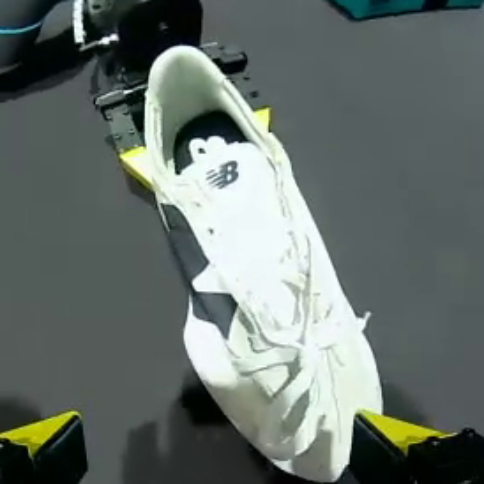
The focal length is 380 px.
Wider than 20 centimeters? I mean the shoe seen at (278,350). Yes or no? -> No
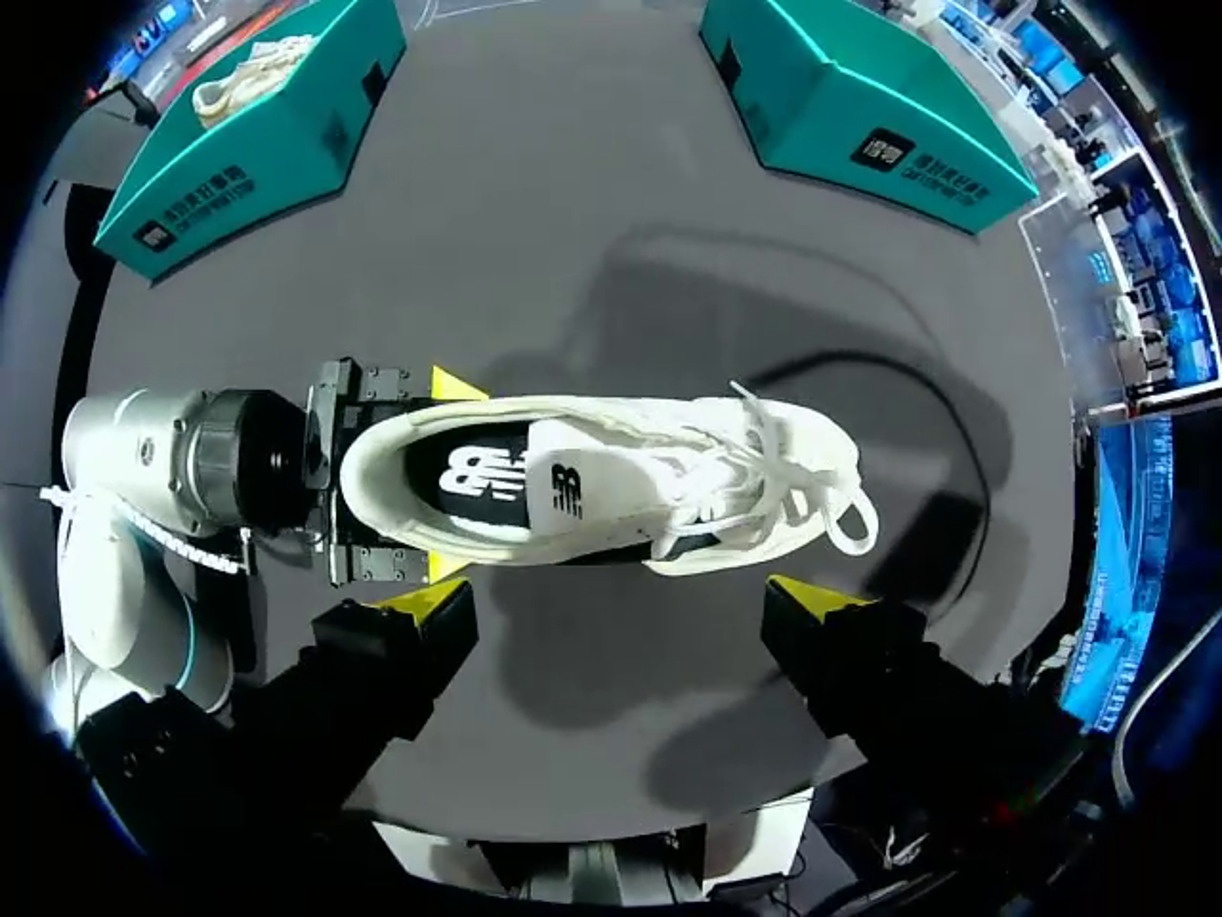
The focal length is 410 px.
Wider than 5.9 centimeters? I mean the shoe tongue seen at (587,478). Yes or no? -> No
